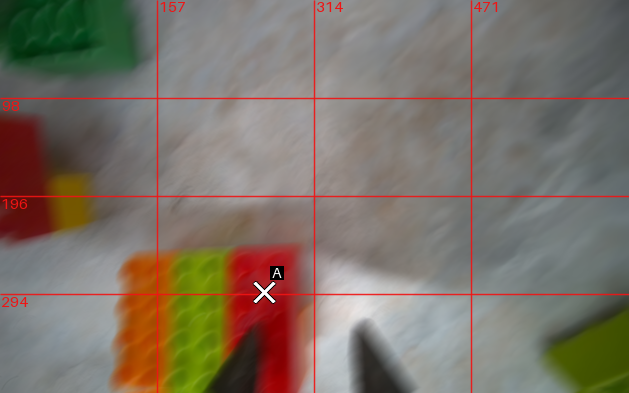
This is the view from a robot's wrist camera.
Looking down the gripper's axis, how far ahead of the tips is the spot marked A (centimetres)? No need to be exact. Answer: 1
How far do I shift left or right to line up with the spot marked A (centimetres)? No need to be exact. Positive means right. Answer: -2
